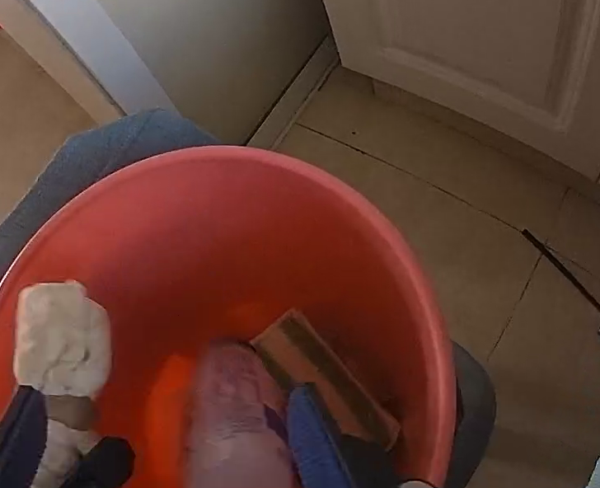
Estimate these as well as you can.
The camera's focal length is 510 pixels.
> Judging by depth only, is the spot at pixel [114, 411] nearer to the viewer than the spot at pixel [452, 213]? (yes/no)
yes
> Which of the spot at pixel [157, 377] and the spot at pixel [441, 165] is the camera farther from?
spot at pixel [441, 165]
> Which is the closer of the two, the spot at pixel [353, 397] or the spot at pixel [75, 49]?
spot at pixel [353, 397]
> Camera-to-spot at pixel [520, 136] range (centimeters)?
62.1
